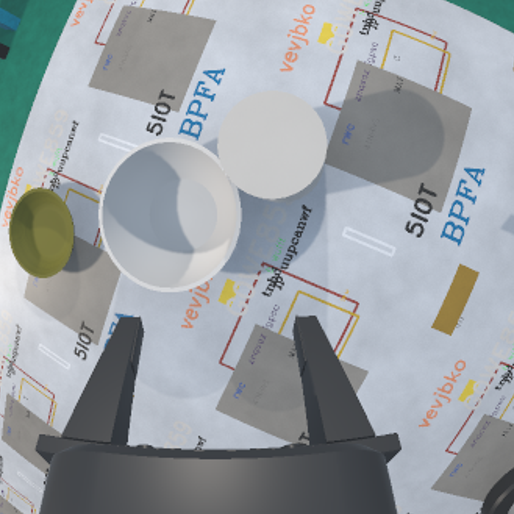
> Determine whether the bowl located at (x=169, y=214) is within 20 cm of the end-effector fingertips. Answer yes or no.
Yes
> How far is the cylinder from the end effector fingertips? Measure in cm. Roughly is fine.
11 cm
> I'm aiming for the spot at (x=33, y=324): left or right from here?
Left
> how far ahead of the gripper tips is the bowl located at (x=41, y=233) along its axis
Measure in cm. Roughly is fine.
16 cm
